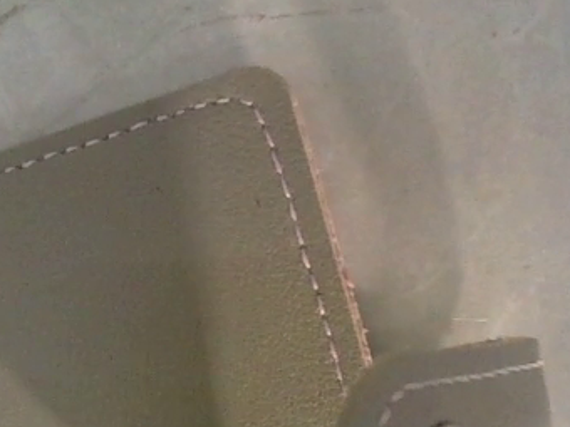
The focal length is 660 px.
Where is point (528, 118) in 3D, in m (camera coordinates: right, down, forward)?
(0.027, -0.011, 0.080)

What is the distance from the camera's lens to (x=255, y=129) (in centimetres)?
8.0

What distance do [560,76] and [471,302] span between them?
28 mm

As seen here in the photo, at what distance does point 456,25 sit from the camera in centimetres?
7.9

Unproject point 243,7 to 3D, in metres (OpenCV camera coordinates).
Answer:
(-0.005, -0.025, 0.081)

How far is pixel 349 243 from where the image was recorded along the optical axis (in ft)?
0.278

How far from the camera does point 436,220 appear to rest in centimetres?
8.3

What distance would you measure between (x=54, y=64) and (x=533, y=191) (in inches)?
2.42

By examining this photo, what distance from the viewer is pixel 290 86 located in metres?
0.082

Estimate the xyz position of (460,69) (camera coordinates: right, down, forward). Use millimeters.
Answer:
(20, -16, 80)

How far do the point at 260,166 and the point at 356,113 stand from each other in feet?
0.043

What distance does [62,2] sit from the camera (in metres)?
0.083

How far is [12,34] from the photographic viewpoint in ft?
0.278

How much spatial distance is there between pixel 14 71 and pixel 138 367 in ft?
0.141

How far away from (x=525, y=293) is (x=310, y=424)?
0.031 m

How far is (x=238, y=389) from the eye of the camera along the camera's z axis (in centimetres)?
8.3

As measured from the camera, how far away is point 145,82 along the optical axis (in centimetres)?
8.4
